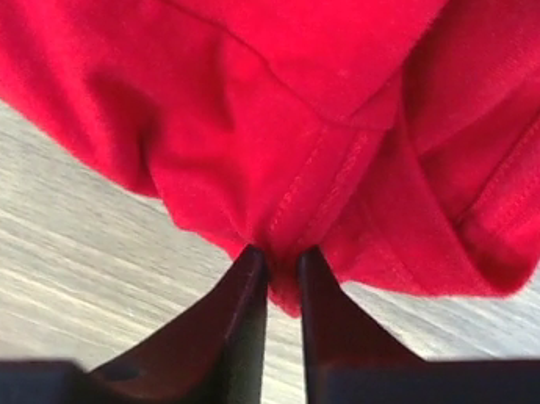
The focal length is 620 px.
**Question:** Which side would I find the red cloth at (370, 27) on relative to my fingers, left or right?
**Answer:** Right, that's it.

**Question:** Estimate how far from the lens the red cloth is.
**Answer:** About 12.0 cm from the camera.

